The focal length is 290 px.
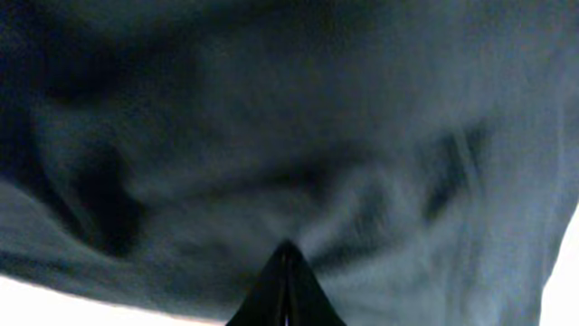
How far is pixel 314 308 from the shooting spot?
5.9 centimetres

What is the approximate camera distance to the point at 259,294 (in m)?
0.065

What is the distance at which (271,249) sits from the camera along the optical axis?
0.136 meters
